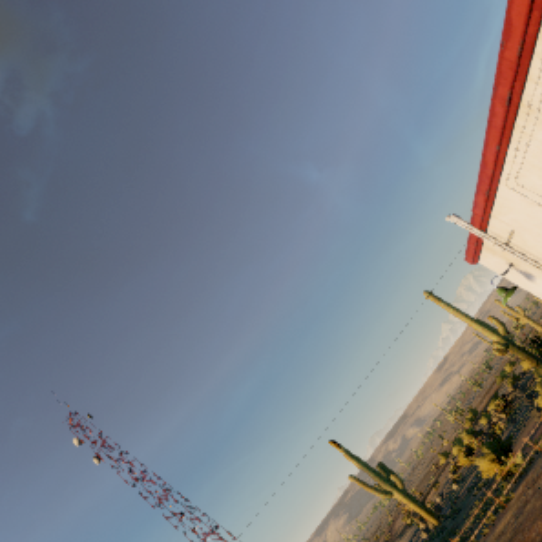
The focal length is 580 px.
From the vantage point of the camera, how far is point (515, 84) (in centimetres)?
534

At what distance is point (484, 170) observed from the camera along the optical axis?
7285 mm

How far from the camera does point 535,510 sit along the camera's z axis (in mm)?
16404

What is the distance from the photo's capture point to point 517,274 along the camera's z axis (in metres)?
10.6

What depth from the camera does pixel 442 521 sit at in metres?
37.6

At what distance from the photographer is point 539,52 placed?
15.9 feet
